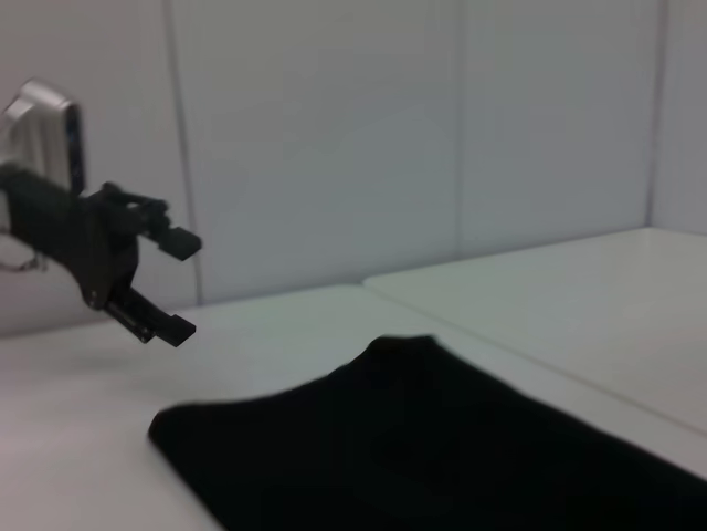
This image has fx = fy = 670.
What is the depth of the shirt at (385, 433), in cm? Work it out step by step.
Physical size ≈ 31.7 cm
Endpoints: (149, 433), (605, 433)
Apparent size = 605 - 149 = 456 px
Distance from the camera = focal length × physical size / apparent size = 670 × 31.7 / 456 = 46.6 cm
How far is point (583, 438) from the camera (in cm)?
46.2
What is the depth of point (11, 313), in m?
0.700
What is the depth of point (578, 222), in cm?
108.7
